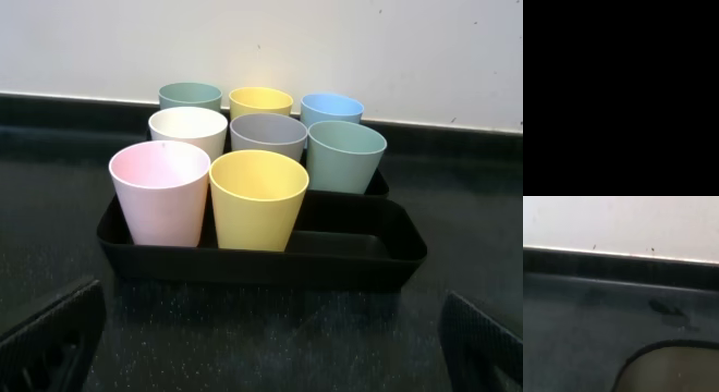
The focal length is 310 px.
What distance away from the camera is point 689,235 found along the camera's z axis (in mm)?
479

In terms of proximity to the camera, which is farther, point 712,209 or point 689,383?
point 712,209

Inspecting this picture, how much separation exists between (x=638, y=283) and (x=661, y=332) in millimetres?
136

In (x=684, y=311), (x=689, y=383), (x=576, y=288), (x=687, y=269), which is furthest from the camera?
(x=576, y=288)

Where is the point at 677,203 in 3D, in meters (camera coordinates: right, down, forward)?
(0.087, -0.139, 0.461)

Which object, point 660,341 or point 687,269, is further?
point 687,269

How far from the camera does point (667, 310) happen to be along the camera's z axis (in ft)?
1.481

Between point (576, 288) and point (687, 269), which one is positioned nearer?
point (687, 269)

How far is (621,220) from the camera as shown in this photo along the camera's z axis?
49.6 cm

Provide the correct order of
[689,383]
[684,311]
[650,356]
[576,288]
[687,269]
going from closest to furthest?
[650,356], [689,383], [684,311], [687,269], [576,288]

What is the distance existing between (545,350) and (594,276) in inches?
7.34

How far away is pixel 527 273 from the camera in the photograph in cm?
56.8

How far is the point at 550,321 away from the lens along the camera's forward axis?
17.38 inches

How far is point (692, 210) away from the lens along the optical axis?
0.460 m

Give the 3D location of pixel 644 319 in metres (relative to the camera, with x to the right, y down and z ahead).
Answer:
(0.034, 0.036, 0.435)

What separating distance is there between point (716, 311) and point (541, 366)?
250mm

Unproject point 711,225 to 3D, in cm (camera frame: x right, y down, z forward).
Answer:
(14.2, -10.6, 46.2)

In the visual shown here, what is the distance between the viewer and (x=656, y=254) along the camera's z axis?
0.508 m

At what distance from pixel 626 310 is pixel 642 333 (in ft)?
0.201

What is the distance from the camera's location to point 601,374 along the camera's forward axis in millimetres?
341

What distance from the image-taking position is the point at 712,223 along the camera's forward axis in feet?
1.511

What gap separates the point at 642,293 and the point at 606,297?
2.34 inches

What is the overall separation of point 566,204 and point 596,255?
94mm
